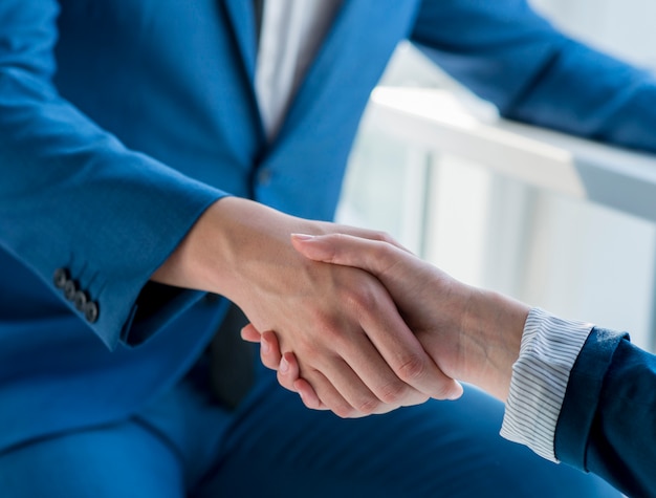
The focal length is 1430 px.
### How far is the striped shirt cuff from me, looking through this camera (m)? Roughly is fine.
0.84m.

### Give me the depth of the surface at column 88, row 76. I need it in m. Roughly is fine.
1.06m.

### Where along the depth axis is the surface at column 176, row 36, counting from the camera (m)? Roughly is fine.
1.05m.

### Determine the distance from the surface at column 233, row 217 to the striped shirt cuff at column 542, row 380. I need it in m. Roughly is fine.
0.23m.

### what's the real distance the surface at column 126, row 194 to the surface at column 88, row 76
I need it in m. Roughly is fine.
0.15m.

